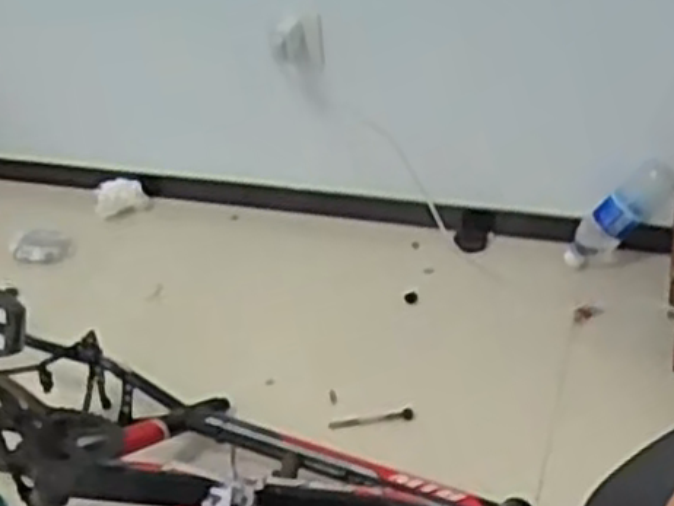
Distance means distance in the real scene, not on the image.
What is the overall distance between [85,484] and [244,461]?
229 mm

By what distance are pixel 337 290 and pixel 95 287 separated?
15.11 inches

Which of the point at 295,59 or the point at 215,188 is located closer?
the point at 295,59

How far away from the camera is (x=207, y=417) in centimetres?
135.8

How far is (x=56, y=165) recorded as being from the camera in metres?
1.894

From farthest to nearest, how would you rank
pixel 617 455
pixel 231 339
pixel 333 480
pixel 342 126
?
pixel 342 126 → pixel 231 339 → pixel 617 455 → pixel 333 480

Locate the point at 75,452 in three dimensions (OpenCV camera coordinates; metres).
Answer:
(-0.296, 0.226, 1.159)

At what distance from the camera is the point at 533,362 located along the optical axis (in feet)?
4.835

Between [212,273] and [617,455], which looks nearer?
[617,455]

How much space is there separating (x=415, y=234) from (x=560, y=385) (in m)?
0.383

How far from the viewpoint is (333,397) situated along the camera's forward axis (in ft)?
4.670

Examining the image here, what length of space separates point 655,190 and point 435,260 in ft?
1.164

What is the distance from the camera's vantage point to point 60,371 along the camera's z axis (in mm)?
1372

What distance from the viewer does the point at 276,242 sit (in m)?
1.662

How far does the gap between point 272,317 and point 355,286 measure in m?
0.143

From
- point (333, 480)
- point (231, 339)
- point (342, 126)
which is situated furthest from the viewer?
point (342, 126)

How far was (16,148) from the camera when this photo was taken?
186.9cm

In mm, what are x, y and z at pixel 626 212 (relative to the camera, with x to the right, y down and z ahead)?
(439, -62, 1555)

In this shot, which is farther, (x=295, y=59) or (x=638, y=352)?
(x=295, y=59)

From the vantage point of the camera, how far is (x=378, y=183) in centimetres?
172.7

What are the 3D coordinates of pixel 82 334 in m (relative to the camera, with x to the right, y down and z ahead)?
(-0.380, 0.122, 1.534)

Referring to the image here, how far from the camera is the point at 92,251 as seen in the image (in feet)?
5.608

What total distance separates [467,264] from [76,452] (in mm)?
722
